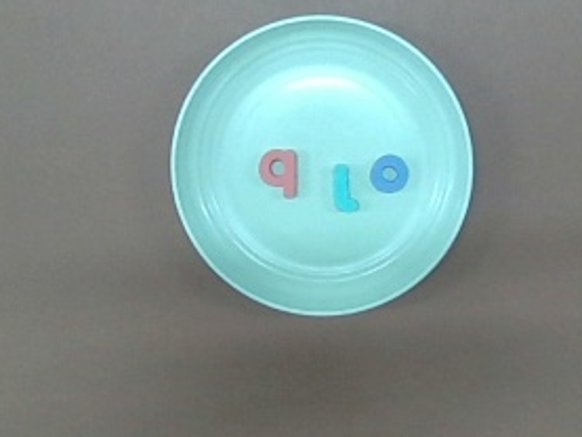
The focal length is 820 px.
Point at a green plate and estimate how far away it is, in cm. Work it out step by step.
Position in the image: (322, 164)
Edges: (171, 164), (471, 164)
Apparent span = 471 - 171 = 300 px
Physical span ≈ 19.6 cm
Depth = focal length * physical span / apparent span = 820 * 19.6 / 300 = 53.6 cm
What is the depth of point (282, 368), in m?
0.572
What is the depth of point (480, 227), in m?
0.558
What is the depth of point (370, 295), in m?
0.542
